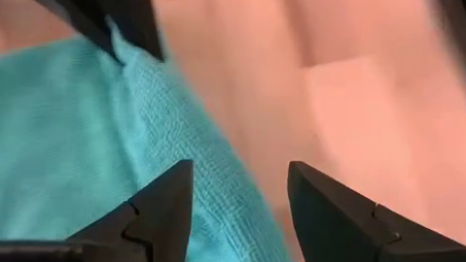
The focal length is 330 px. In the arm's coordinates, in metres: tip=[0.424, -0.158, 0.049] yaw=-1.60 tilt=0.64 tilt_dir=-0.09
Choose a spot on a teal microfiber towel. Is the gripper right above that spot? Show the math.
Teal microfiber towel: pixel (32, 135)
Going straight down, the gripper lands at: (236, 189)
Error right in the image ≈ -0.099 m
Error up in the image ≈ 0.027 m
Image right, in the arm's axes = (cos(yaw), sin(yaw)) = (cos(-1.60), sin(-1.60)) = (-0.029, -1.000)
Image up, in the arm's axes = (-sin(yaw), cos(yaw)) = (1.000, -0.029)
Move = error right × image right + error up × image up = -0.099 × (-0.029, -1.000) + 0.027 × (1.000, -0.029) = (0.030, 0.098) m
Goal = tip + move = (0.424, -0.158) + (0.030, 0.098) = (0.454, -0.060) m
Distance to move = √(0.030² + 0.098²) = 0.102 m
Lined up (within 0.02 m)? 0.102 ≥ 0.02, so no
